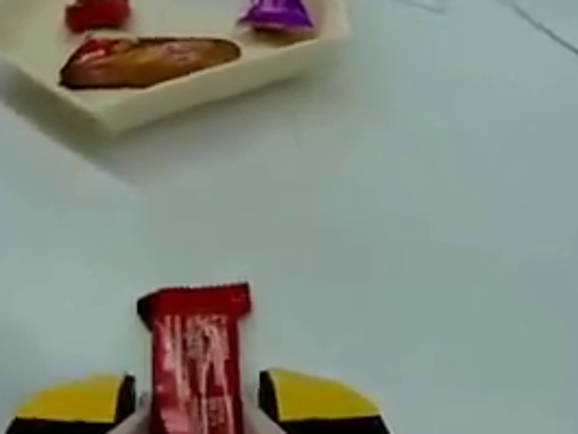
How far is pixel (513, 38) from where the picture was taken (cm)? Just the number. 26.0
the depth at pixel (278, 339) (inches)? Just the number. 5.8
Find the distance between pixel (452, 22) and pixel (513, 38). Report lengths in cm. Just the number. 4.4
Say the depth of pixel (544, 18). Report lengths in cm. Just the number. 28.1
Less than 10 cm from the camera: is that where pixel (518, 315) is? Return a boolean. False
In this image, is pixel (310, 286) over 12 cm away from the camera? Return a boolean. True
